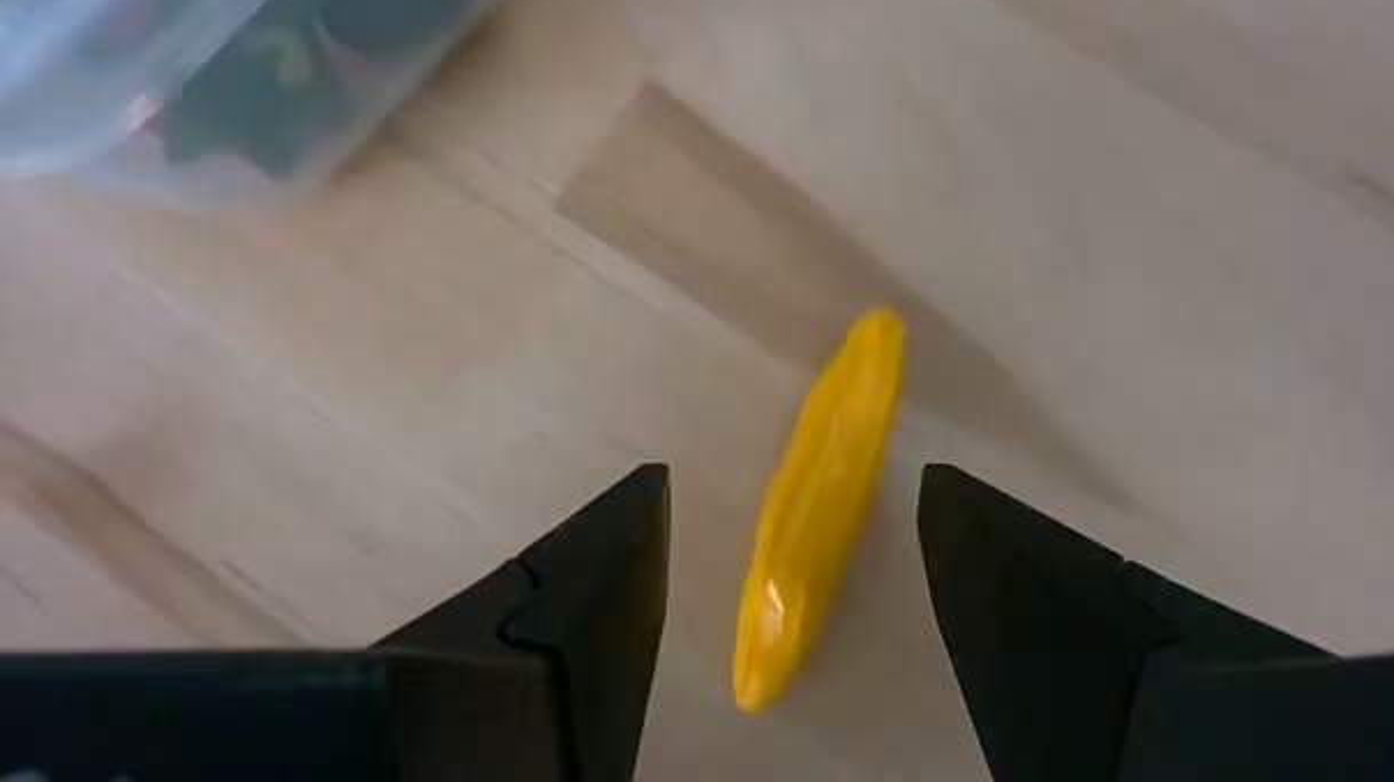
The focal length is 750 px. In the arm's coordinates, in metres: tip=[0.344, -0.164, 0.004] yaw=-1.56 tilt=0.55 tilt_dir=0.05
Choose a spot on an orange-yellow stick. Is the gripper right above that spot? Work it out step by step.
Orange-yellow stick: at (820, 506)
Going straight down, the gripper lands at: (807, 505)
Gap right in the image ≈ 0.002 m
Gap up in the image ≈ 0.000 m
Image right, in the arm's axes = (cos(yaw), sin(yaw)) = (cos(-1.56), sin(-1.56)) = (0.011, -1.000)
Image up, in the arm's axes = (-sin(yaw), cos(yaw)) = (1.000, 0.011)
Move = gap right × image right + gap up × image up = 0.002 × (0.011, -1.000) + 0.000 × (1.000, 0.011) = (0.000, -0.002) m
Goal = tip + move = (0.344, -0.164) + (0.000, -0.002) = (0.344, -0.166) m
Length of the move = √(0.000² + (-0.002)²) = 0.002 m
Lined up (within 0.02 m)? 0.002 < 0.02, so yes
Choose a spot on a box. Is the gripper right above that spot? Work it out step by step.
Box: at (137, 44)
Going straight down, the gripper lands at: (807, 505)
Gap right in the image ≈ -0.072 m
Gap up in the image ≈ 0.046 m
Image right, in the arm's axes = (cos(yaw), sin(yaw)) = (cos(-1.56), sin(-1.56)) = (0.011, -1.000)
Image up, in the arm's axes = (-sin(yaw), cos(yaw)) = (1.000, 0.011)
Move = gap right × image right + gap up × image up = -0.072 × (0.011, -1.000) + 0.046 × (1.000, 0.011) = (0.045, 0.073) m
Goal = tip + move = (0.344, -0.164) + (0.045, 0.073) = (0.389, -0.091) m
Length of the move = √(0.045² + 0.073²) = 0.086 m
Lined up (within 0.02 m)? 0.086 ≥ 0.02, so no
